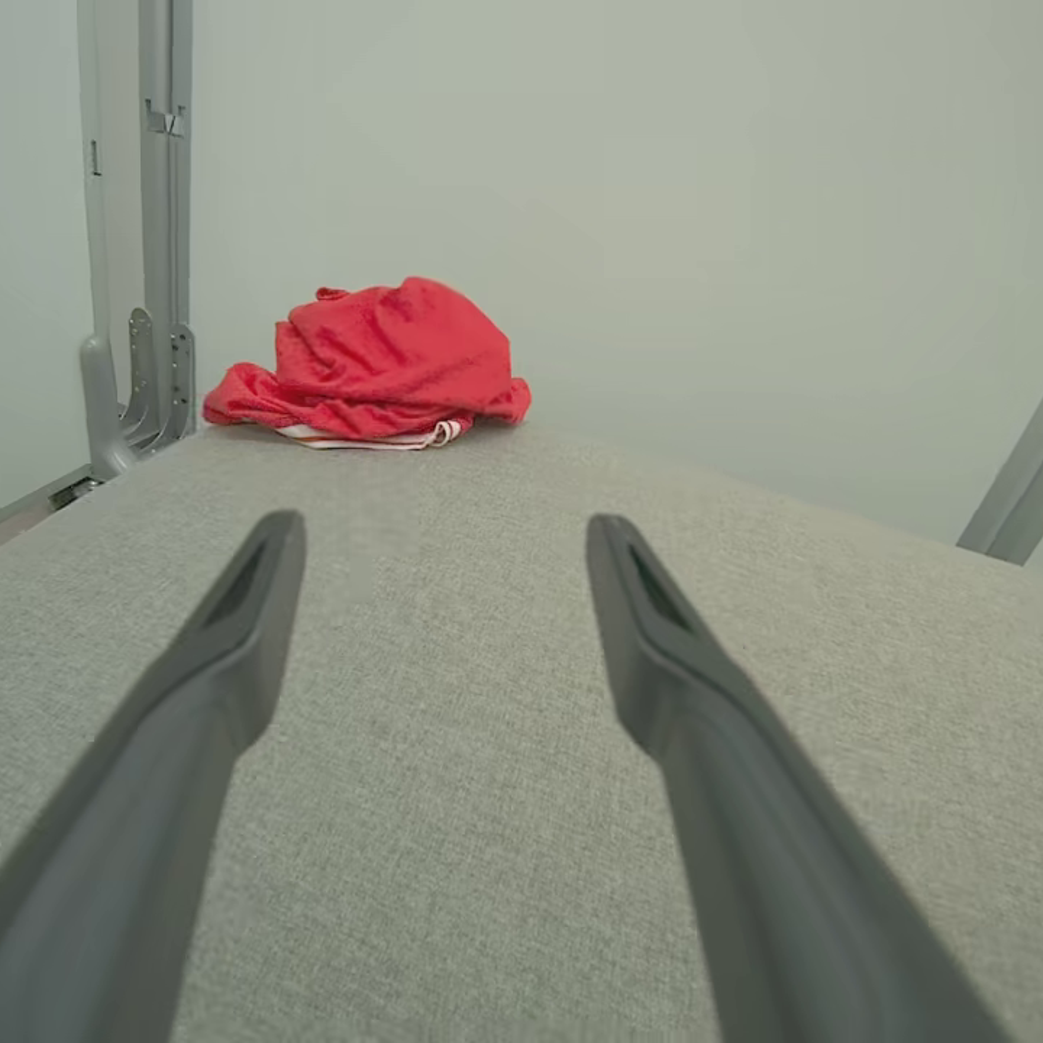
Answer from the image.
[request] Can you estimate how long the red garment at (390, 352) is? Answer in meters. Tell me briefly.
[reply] The object referred to as the red garment at (390, 352) is roughly 0.189 meters long.
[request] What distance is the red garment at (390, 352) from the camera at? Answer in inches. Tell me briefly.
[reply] From the lens, the red garment at (390, 352) is about 18.0 inches away.
